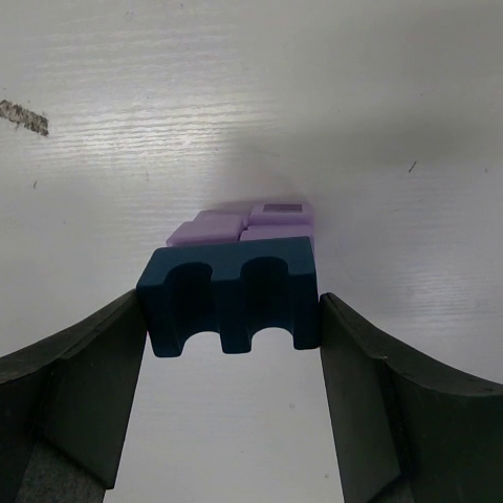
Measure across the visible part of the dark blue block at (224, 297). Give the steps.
Real span ≈ 5.8 cm
Edge pixels: (141, 303), (317, 292)
Apparent span = √((317 - 141)² + (303 - 292)²) = 176 px
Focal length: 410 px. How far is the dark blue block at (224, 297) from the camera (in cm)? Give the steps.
Depth = focal length × real span / apparent span = 410 × 5.8 / 176 = 13.5 cm
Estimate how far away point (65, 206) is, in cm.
23.1
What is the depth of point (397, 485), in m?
0.07
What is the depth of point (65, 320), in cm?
25.5
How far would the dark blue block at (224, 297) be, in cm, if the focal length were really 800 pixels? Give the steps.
Depth = focal length × real span / apparent span = 800 × 5.8 / 176 = 26.4 cm
